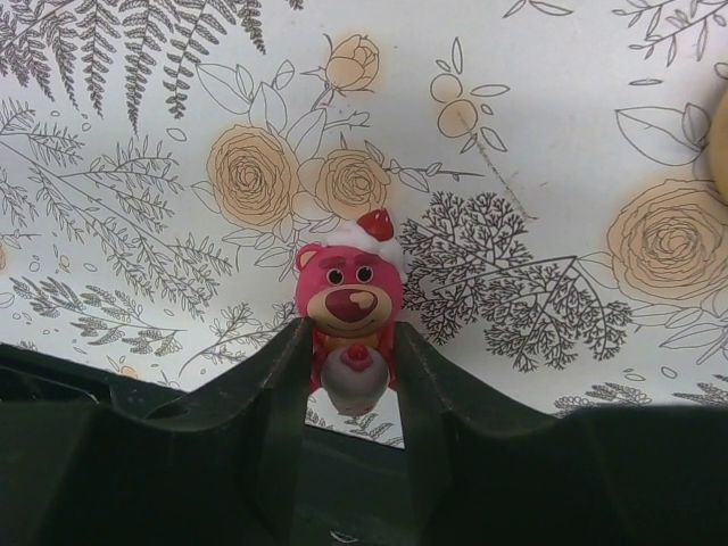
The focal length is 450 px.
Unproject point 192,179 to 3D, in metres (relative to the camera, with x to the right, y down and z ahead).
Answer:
(-0.066, -0.040, 0.182)

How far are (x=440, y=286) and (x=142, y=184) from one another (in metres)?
0.133

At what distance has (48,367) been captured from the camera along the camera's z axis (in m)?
0.261

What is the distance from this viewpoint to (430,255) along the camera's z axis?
16.2 centimetres

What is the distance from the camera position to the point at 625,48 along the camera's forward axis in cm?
12.2

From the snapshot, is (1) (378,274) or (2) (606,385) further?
(2) (606,385)

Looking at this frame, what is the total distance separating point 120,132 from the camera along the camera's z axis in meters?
0.185

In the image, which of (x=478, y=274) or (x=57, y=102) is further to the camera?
(x=57, y=102)

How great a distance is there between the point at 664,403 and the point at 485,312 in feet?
0.237

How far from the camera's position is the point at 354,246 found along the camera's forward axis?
14.1 centimetres

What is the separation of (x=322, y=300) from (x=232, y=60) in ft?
0.307

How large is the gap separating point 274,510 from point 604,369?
0.128 metres

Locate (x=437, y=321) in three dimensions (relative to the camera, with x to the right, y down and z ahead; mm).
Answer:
(31, 17, 171)

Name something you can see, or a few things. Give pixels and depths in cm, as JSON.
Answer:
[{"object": "mat", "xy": [547, 137], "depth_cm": 13.6}, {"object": "pink bear", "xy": [347, 289], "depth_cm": 13.5}]

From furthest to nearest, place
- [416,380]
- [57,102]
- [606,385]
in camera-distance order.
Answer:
1. [57,102]
2. [606,385]
3. [416,380]

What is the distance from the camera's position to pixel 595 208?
0.457 ft

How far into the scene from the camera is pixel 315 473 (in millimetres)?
223

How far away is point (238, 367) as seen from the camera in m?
0.100
